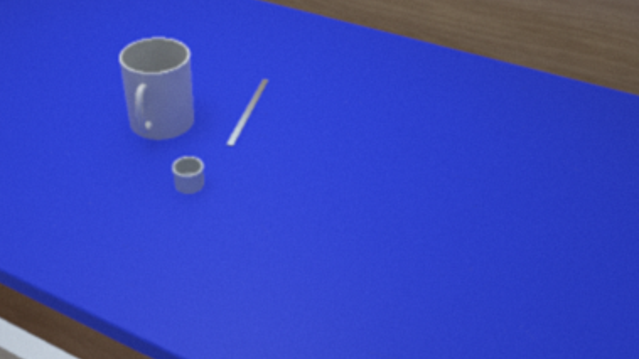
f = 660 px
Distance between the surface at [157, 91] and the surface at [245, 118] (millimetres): 148
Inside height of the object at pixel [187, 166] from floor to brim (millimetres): 25
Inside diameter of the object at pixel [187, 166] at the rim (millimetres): 35
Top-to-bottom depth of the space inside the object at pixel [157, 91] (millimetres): 109
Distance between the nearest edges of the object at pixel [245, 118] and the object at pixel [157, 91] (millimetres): 65
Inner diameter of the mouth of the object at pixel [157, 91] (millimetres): 90
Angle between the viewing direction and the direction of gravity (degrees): 49
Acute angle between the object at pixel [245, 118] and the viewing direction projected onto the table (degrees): 10
